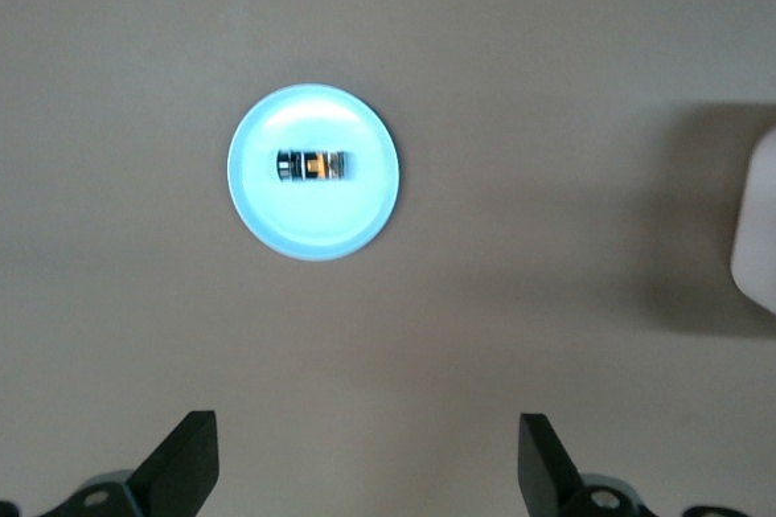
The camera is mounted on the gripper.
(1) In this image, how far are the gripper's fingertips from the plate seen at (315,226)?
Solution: roughly 42.8 centimeters
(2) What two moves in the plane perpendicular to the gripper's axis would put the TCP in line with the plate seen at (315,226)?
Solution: left 8.6 centimeters; up 4.9 centimeters
